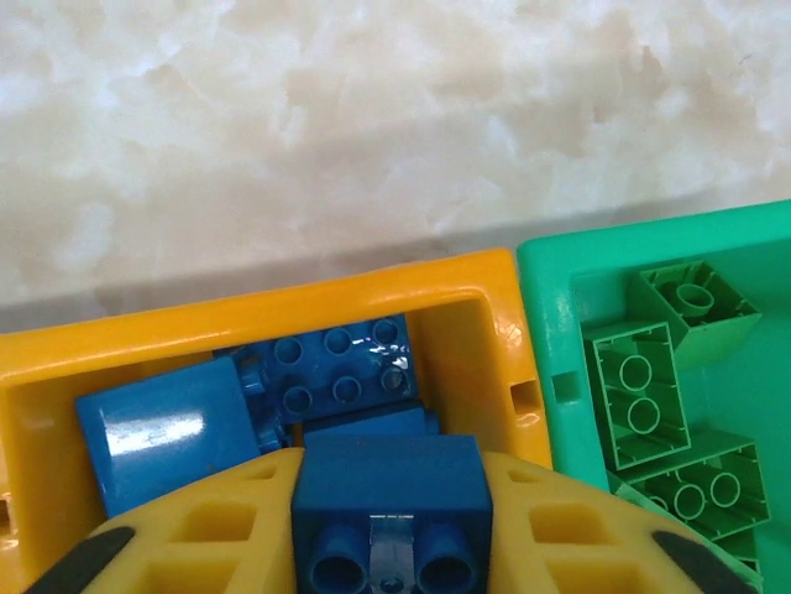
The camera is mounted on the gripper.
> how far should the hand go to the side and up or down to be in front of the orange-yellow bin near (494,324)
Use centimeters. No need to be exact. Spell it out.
Right: two centimetres, up: two centimetres
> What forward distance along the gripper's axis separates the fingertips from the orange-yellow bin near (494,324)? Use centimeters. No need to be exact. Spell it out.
Three centimetres
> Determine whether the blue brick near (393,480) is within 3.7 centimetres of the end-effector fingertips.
Yes
